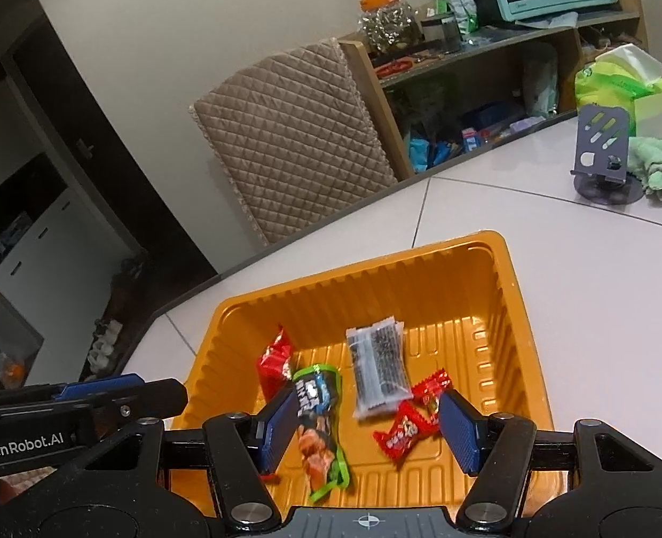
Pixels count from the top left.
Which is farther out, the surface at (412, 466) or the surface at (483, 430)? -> That's the surface at (412, 466).
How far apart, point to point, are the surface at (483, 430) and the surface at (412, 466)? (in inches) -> Approximately 7.3 inches.
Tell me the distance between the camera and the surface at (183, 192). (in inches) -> Depth: 52.9 inches.
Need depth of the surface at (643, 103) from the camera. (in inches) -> Maybe 13.6 inches.
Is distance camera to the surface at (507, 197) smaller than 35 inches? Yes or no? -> Yes.
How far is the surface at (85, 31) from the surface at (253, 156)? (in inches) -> Around 30.6 inches.
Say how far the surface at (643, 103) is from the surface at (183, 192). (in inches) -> Best guess: 53.0 inches.
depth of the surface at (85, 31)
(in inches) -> Its depth is about 37.3 inches.
